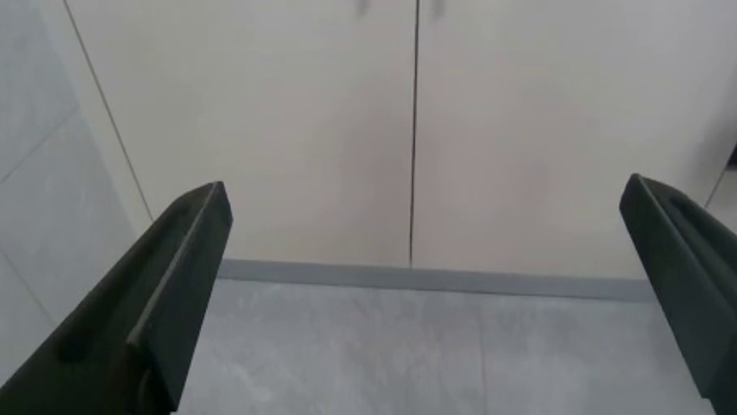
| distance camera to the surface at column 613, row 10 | 57.1 centimetres |
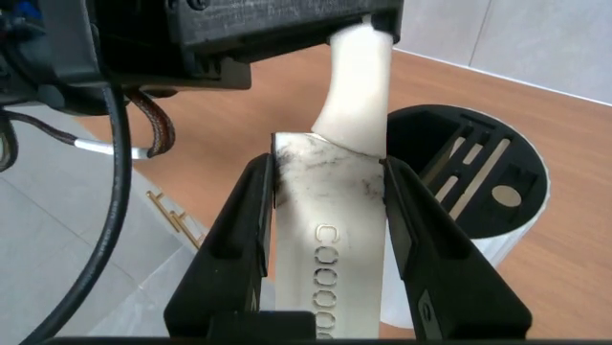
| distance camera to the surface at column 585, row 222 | 44.9 centimetres |
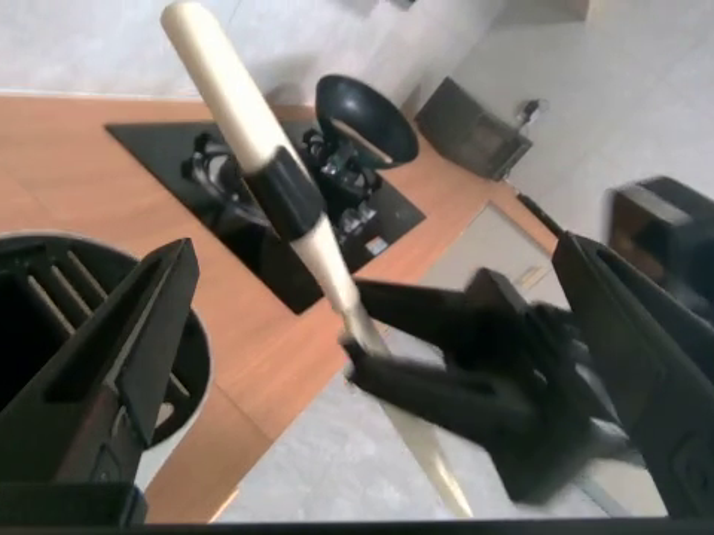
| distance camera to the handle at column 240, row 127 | 13.9 centimetres |
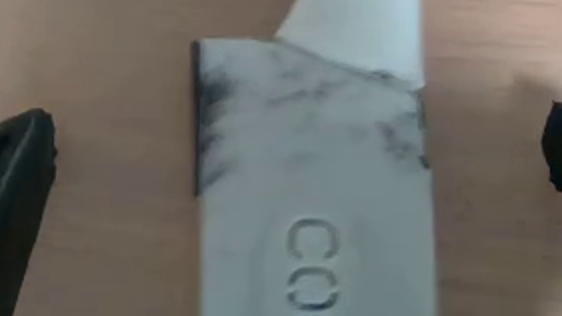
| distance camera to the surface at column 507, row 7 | 15.1 centimetres |
